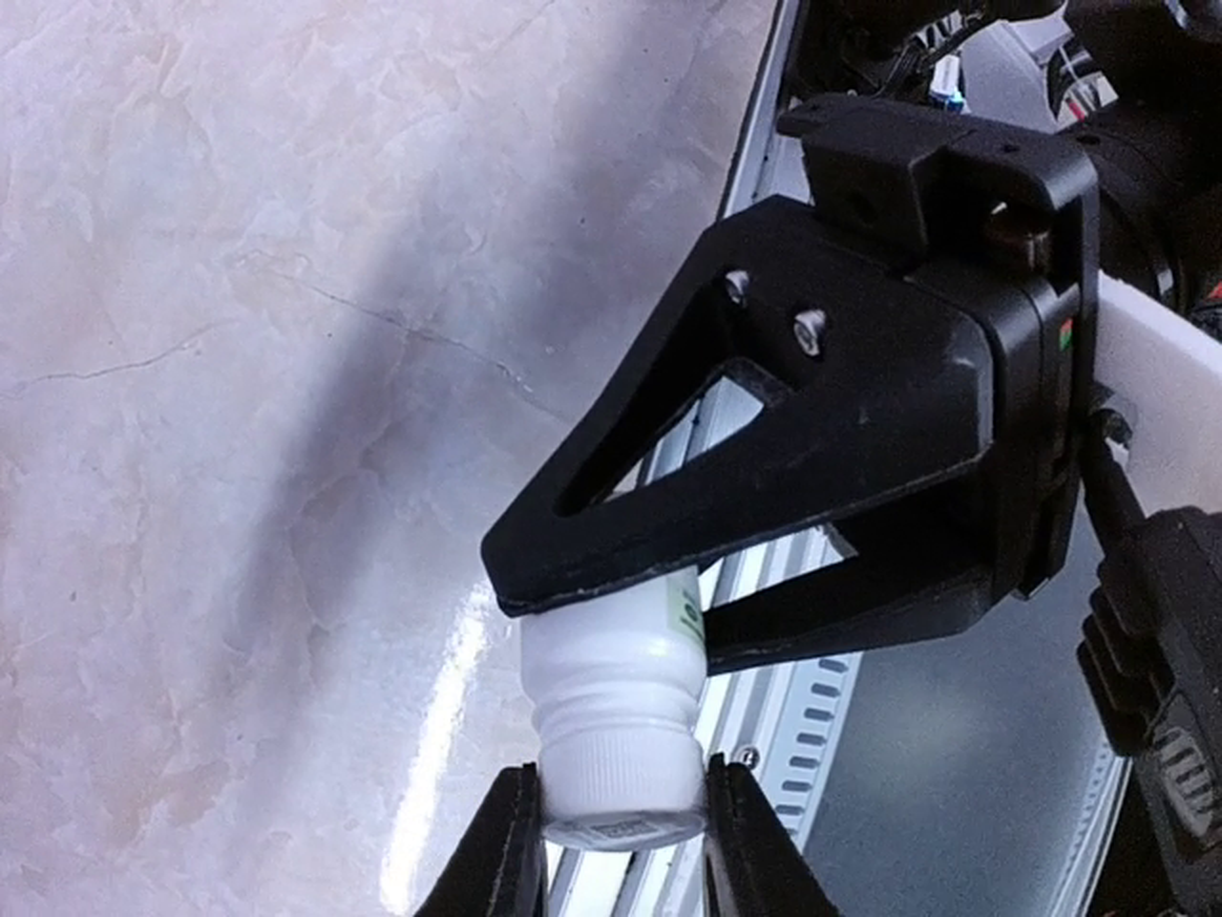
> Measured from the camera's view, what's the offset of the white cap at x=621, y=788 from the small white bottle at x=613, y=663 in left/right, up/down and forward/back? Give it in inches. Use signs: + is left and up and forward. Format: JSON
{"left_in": 0.0, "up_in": -0.5, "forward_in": -0.6}
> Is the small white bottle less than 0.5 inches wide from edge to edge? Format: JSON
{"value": false}
